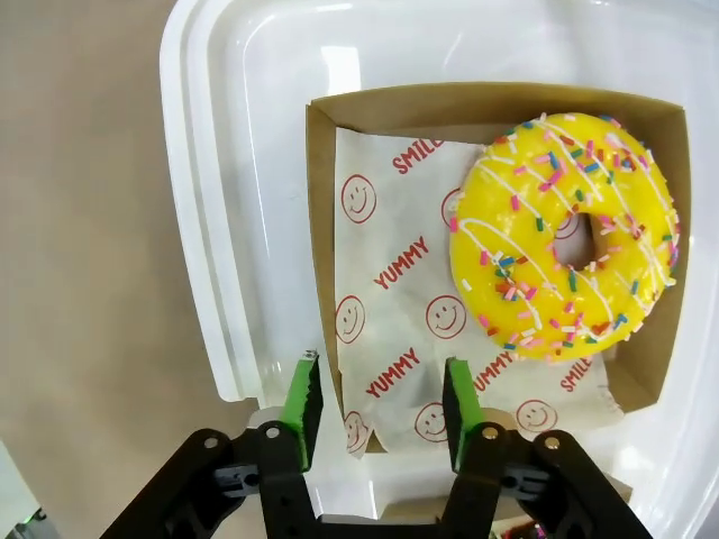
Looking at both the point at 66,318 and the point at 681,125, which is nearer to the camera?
the point at 681,125

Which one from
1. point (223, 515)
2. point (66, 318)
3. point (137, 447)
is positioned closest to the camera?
point (223, 515)

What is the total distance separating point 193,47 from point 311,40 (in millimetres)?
44

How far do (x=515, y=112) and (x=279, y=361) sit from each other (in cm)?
13.7

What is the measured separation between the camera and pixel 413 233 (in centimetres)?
15.7

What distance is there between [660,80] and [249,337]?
8.43 inches

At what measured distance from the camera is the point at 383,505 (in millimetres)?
197

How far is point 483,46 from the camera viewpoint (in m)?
0.134

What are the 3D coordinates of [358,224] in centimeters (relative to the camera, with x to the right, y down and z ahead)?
(-0.1, -2.1, 15.4)

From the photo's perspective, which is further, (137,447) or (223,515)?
(137,447)

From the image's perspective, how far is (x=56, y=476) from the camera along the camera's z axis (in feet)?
0.740

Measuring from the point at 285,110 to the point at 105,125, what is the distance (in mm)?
92

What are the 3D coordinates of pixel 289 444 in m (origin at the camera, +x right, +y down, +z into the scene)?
(-0.020, 0.045, 0.105)

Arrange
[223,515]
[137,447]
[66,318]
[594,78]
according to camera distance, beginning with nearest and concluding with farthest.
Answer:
1. [223,515]
2. [594,78]
3. [66,318]
4. [137,447]

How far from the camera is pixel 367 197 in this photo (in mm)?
152

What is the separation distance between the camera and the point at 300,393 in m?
0.131

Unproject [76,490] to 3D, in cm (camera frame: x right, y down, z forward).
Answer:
(-21.9, 16.3, 22.7)

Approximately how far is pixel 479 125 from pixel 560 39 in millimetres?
55

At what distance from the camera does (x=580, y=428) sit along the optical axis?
0.147 m

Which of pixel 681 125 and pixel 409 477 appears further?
pixel 409 477

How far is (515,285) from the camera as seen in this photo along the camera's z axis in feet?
0.417

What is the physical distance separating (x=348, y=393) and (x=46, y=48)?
233mm

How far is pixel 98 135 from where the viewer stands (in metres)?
0.155
